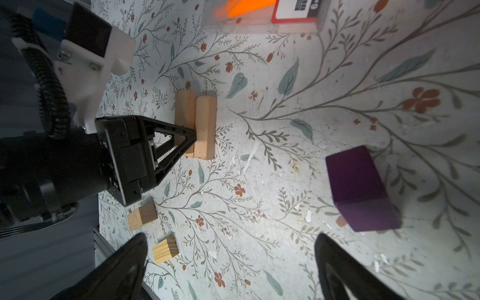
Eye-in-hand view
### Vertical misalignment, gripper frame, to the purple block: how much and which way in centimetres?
up: 1.6cm

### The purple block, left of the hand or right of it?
right

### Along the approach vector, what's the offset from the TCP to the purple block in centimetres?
2.4cm

